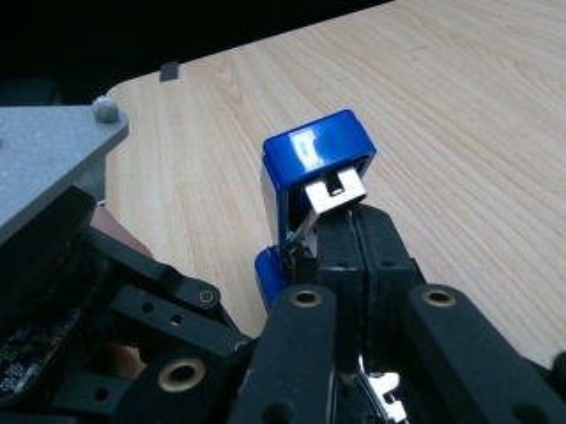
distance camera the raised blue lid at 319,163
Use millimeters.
The raised blue lid at 319,163 sits about 97mm away.
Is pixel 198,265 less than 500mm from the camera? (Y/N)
Y
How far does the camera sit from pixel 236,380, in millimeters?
That's 61mm.
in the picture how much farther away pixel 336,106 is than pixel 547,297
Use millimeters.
About 159mm further away.
